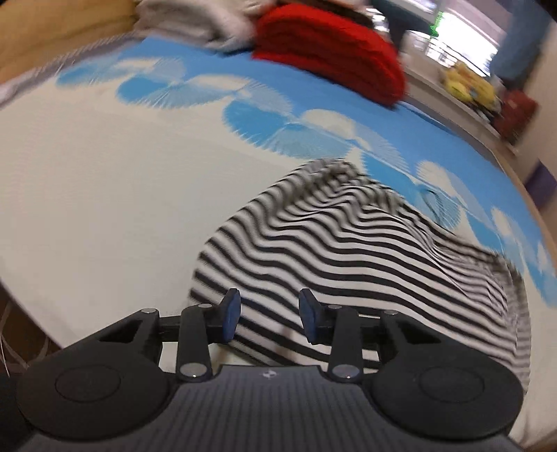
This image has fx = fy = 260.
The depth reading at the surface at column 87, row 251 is 22.5 cm.
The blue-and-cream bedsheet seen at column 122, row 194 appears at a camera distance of 27.9 cm.
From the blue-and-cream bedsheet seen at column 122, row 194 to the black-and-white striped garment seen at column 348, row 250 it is 27.4 cm.
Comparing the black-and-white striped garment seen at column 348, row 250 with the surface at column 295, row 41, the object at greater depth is the surface at column 295, row 41.
